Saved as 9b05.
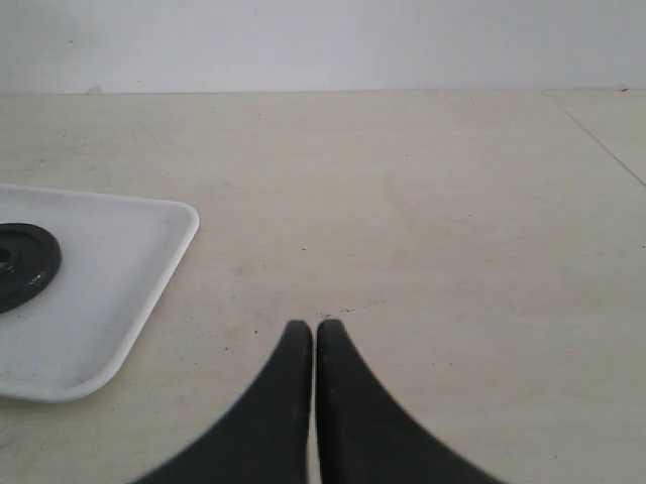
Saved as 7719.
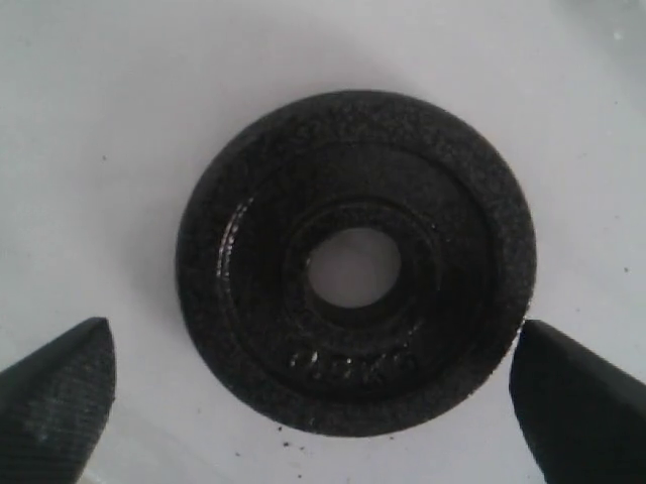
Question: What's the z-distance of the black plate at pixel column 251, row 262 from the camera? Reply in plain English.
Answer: The camera depth at the black plate at pixel column 251, row 262 is 0.119m.

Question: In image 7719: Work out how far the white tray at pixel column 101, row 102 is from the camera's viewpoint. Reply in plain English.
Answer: The distance from the camera to the white tray at pixel column 101, row 102 is 0.122m.

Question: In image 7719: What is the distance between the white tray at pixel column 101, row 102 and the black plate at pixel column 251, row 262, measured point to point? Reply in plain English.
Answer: Straight-line distance, the white tray at pixel column 101, row 102 to the black plate at pixel column 251, row 262: 0.054m.

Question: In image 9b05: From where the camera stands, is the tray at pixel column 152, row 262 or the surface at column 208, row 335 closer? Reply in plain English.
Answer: Of the surface at column 208, row 335 and the tray at pixel column 152, row 262, the one nearer the lens is the surface at column 208, row 335.

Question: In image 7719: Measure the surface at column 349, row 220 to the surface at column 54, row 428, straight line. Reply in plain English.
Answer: The direct distance between the surface at column 349, row 220 and the surface at column 54, row 428 works out to 0.074m.

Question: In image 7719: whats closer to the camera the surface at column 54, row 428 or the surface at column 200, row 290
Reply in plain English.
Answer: The surface at column 54, row 428 and the surface at column 200, row 290 differ in depth, and the closer of them is the surface at column 54, row 428.

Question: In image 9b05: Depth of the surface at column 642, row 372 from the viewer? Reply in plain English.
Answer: The distance from the camera to the surface at column 642, row 372 comes out to 0.308m.

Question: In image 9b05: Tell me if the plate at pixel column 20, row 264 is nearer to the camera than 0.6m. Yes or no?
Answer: Yes

